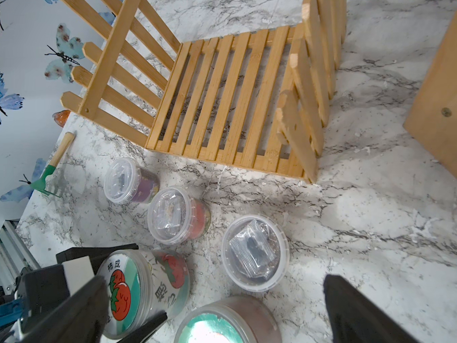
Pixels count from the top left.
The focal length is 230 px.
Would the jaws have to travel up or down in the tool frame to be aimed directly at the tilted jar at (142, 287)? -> down
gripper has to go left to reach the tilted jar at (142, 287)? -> yes
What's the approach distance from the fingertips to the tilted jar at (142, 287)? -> 8.8 cm
